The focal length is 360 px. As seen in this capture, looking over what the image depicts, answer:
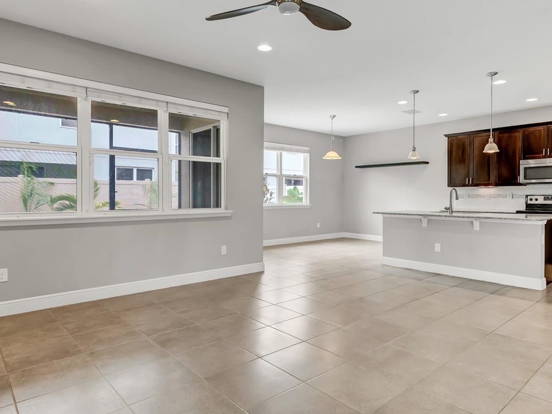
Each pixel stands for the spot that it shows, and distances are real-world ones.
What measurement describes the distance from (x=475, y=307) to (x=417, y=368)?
171 centimetres

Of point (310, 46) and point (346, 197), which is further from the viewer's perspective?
point (346, 197)

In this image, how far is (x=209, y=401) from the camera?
205 cm

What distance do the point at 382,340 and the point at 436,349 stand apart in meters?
0.39

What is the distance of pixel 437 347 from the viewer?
273 centimetres

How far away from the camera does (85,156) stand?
12.8 ft

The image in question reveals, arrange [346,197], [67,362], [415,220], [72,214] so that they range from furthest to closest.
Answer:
[346,197] > [415,220] > [72,214] > [67,362]

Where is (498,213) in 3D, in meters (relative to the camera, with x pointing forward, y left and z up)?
(5.25, -3.29, -0.09)

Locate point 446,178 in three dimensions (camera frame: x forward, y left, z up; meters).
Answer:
(7.72, -3.69, 0.62)

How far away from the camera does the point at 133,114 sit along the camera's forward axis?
14.0 ft

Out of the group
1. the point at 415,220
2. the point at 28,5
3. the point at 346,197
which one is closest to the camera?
the point at 28,5

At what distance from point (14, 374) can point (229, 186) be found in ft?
10.5

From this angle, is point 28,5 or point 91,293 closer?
point 28,5

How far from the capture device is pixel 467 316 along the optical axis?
11.2ft

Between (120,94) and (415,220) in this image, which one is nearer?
(120,94)

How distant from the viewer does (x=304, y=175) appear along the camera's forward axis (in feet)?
29.8

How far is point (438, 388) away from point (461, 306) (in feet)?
6.04

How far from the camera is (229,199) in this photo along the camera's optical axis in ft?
16.7

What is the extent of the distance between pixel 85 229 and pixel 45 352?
1.50 metres

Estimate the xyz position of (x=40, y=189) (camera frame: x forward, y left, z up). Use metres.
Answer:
(3.68, 2.34, 0.17)

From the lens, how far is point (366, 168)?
9262 mm

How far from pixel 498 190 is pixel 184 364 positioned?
22.1 ft

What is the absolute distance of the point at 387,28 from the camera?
3450 millimetres
